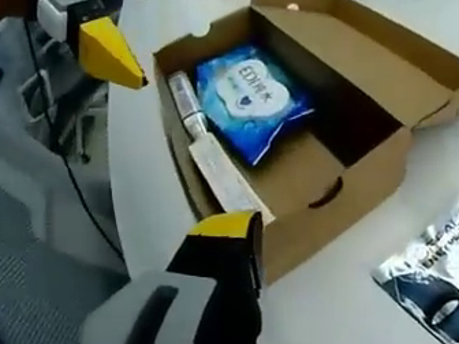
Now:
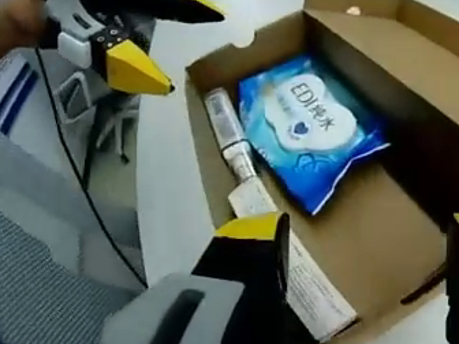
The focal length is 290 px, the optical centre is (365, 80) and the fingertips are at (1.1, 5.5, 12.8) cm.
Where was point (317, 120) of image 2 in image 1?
[259, 94]
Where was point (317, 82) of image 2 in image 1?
[260, 65]
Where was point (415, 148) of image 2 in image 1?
[334, 111]
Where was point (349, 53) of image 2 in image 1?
[286, 42]
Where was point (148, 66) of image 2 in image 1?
[121, 49]
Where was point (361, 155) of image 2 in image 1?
[291, 118]
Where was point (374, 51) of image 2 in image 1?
[304, 38]
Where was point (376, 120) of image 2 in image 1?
[304, 92]
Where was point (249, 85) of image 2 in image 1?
[205, 69]
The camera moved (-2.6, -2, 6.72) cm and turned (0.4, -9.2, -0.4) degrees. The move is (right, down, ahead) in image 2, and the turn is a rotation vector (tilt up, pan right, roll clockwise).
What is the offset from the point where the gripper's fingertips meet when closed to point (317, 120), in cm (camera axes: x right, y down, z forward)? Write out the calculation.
In image 1: (259, 94)
Lens distortion: small
With the camera's turn undone = (259, 94) rotated by (-0.4, 9.2, 0.4) degrees = (309, 95)
Disparity in y = 95 − 120 = -25 px
Pixels from centre = 95 − 80 = 15 px
Depth = (focal length × move down − pixels from centre × move ahead) ÷ disparity = (290 × (-2) − 15 × 6.72) ÷ (-25) = (-580 − 100.8) ÷ (-25) = -680.8 ÷ (-25) = 27.2 cm
Right of the camera = (x − centre x) × depth ÷ focal length = (317 − 365) × 27.2 ÷ 290 = -4.5 cm
Down from the camera = (y − centre y) × depth ÷ focal length = (120 − 80) × 27.2 ÷ 290 = 3.8 cm
From the fingertips = (right, down, depth) − fingertips = (-4.5, 3.8, 27.2) − (1.1, 5.5, 12.8) = (-5.6, -1.7, 14.4) cm
Between the fingers? no
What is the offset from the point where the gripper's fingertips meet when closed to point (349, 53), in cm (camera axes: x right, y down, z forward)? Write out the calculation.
In image 1: (286, 42)
Lens distortion: too large to triangulate
Depth ≈ 26.3 cm
Right of the camera = (x − centre x) × depth ÷ focal length = (349 − 365) × 26.3 ÷ 290 = -1.5 cm
Down from the camera = (y − centre y) × depth ÷ focal length = (53 − 80) × 26.3 ÷ 290 = -2.4 cm
From the fingertips = (right, down, depth) − fingertips = (-1.5, -2.4, 26.3) − (1.1, 5.5, 12.8) = (-2.6, -7.9, 13.5) cm
Between the fingers? no
